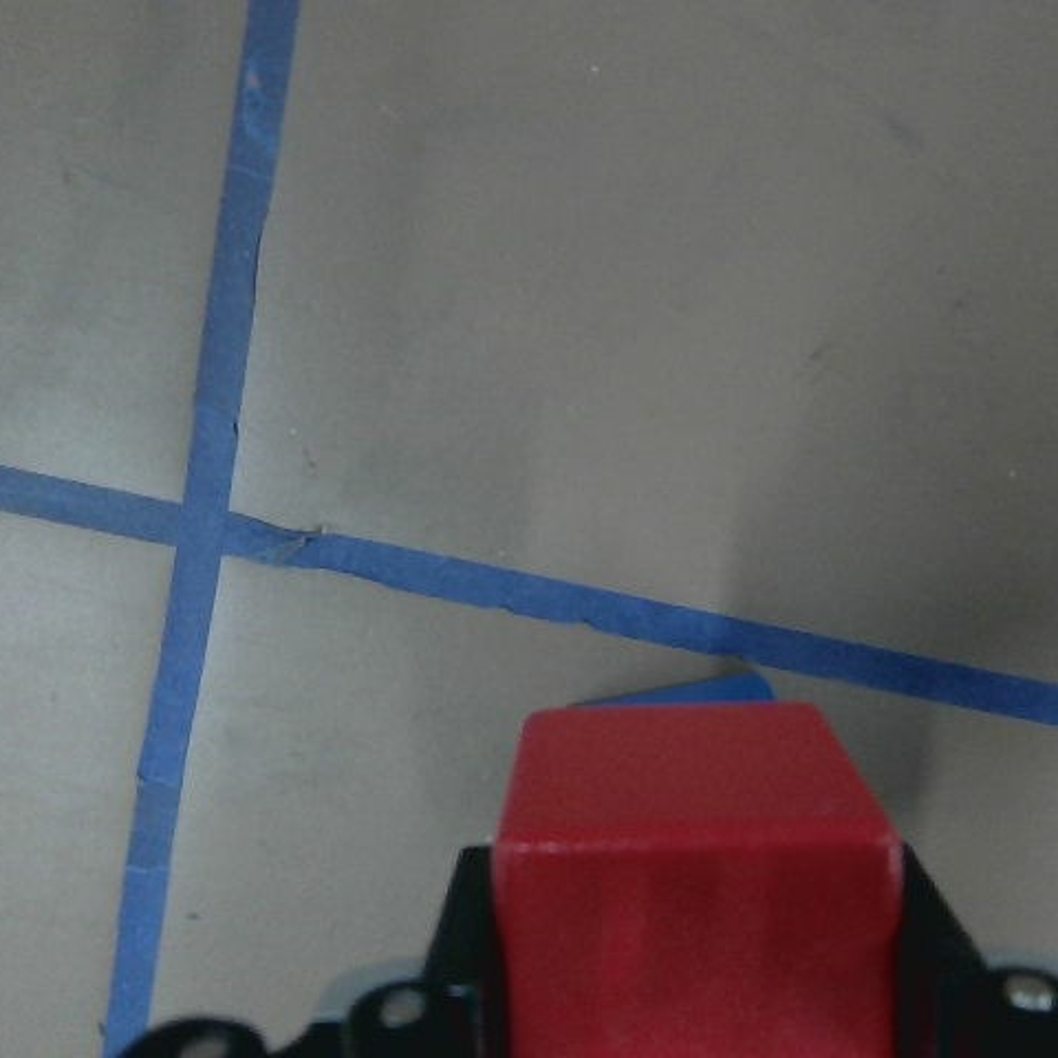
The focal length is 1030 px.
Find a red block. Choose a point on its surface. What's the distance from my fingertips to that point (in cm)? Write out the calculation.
Where the fingertips would meet: pixel (681, 898), depth: about 16.0 cm
Red block: pixel (697, 858), depth: about 12.7 cm
Forward = object depth - fingertip depth = 12.7 - 16.0 = -3.3 cm
Right of the fingertips: about 0.0 cm
Down from the fingertips: about -1.7 cm
Distance = sqrt(forward^2 + right^2 + down^2) = sqrt((-3.3)^2 + 0.0^2 + (-1.7)^2) = 3.7 cm
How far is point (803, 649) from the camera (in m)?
0.234
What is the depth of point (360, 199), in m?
0.213
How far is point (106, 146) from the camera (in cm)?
21.0
